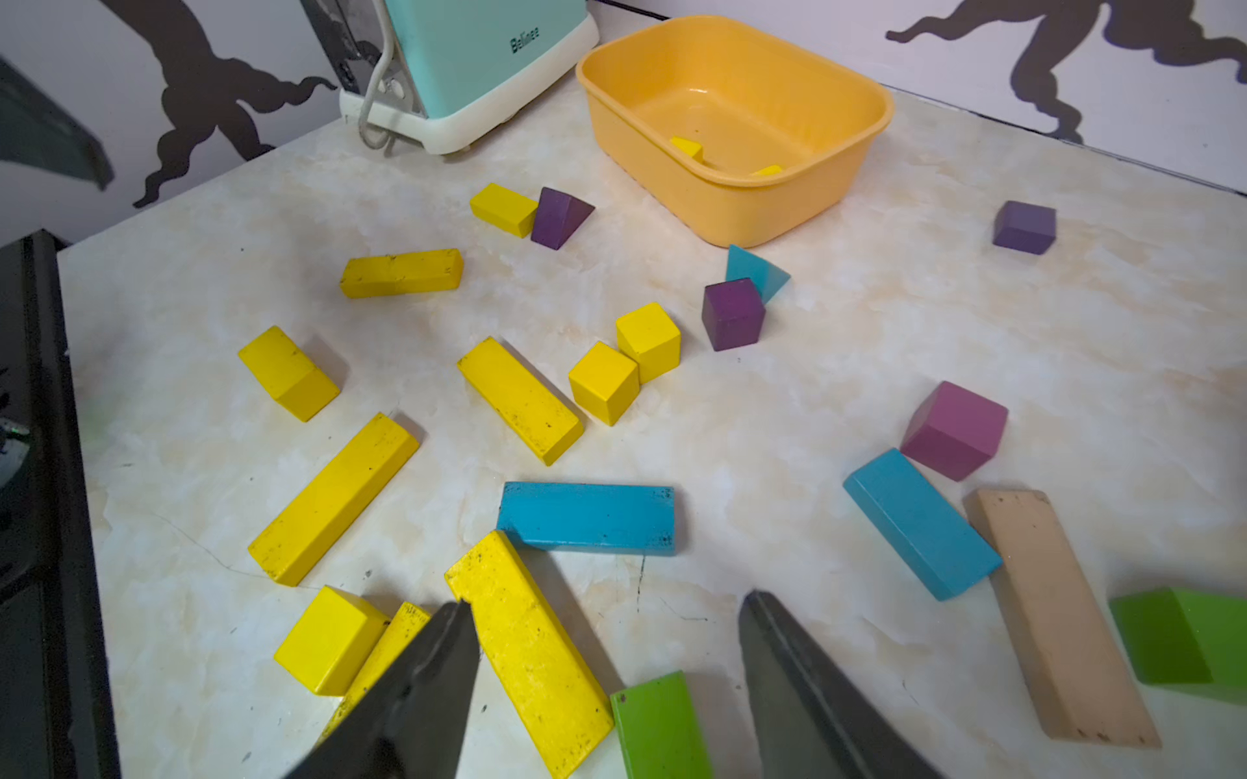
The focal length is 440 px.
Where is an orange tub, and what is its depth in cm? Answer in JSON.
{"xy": [699, 79], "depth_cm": 44.7}
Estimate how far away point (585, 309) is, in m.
0.317
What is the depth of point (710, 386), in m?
0.272
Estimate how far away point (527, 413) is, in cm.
25.7
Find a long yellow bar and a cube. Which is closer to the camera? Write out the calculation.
Long yellow bar: pixel (547, 680), depth ~ 18.0 cm
Cube: pixel (647, 333), depth ~ 26.1 cm
Depths: 18.0 < 26.1
Closer: long yellow bar
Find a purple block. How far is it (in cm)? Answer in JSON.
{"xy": [955, 431], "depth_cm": 21.0}
